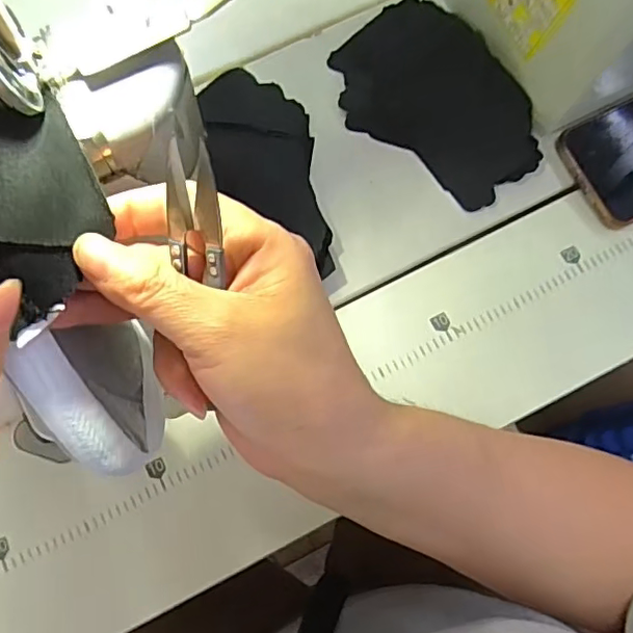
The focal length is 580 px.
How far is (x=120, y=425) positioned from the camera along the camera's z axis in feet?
0.792

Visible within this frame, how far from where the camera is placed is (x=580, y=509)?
0.869ft

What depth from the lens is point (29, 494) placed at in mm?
342

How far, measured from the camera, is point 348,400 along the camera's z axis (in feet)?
0.659

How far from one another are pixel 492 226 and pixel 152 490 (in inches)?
10.89

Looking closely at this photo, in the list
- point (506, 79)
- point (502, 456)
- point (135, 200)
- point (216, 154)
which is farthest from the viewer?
point (506, 79)

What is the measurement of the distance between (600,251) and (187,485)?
0.307 m

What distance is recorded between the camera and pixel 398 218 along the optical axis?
1.291 ft

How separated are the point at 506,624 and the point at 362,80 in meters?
0.331

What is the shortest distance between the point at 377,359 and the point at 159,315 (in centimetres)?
20.4

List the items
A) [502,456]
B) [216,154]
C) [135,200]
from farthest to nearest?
1. [216,154]
2. [502,456]
3. [135,200]

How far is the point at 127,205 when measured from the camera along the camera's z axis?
0.671 feet

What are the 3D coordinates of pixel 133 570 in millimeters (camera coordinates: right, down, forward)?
(-106, 147, 332)

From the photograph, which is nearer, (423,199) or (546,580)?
(546,580)

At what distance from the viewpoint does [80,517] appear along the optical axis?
33.9 centimetres

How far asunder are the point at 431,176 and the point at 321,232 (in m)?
0.096

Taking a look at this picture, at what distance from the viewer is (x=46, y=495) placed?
0.341 m

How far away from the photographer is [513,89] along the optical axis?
15.18 inches

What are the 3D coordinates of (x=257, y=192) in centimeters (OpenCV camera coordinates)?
(-3.6, -7.4, 34.9)

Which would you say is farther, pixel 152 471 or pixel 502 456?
pixel 152 471

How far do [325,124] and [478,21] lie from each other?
0.121 meters

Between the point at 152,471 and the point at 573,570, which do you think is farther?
the point at 152,471

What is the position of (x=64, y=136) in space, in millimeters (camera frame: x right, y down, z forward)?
(-86, -62, 198)
